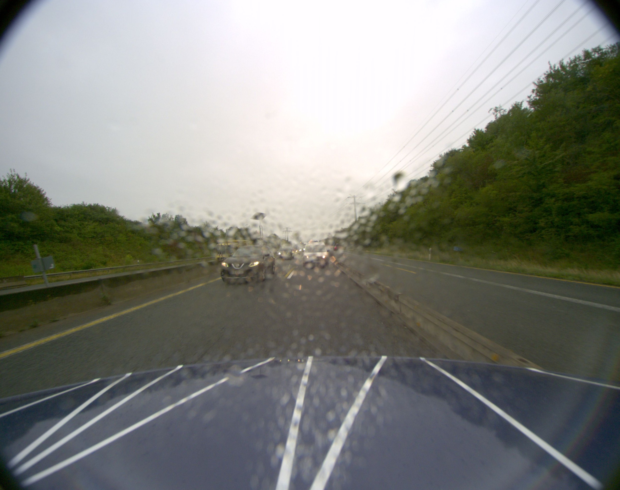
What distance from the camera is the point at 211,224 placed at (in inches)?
2731

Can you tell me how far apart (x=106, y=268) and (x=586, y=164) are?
1645 inches

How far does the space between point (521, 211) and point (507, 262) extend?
3.32 metres

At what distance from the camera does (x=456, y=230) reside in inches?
734

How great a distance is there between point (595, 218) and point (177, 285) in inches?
714

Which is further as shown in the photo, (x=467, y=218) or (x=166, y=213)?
(x=166, y=213)

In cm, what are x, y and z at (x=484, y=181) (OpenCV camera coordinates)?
(1716, -655, 2161)

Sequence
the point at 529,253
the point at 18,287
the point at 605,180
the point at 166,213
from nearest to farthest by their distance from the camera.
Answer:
1. the point at 605,180
2. the point at 529,253
3. the point at 18,287
4. the point at 166,213

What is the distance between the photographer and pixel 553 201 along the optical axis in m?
11.7

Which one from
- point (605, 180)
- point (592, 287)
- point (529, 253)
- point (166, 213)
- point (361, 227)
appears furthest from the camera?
point (361, 227)

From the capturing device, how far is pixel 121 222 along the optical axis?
1602 inches

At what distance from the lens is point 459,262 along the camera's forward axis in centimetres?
1487

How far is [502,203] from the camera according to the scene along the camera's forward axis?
49.3 feet

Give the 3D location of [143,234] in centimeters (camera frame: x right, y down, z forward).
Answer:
(-3268, -259, 4249)

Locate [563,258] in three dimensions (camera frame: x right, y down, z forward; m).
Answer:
(12.16, 0.51, 10.52)

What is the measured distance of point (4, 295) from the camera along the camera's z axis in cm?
1437

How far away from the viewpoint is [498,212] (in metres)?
15.2

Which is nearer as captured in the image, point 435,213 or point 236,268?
point 236,268

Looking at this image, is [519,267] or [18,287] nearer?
[519,267]

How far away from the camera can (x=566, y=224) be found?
36.4 ft

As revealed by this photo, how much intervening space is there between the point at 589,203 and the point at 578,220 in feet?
3.78

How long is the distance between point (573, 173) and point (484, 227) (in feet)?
16.3

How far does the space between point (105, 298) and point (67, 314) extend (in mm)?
1056
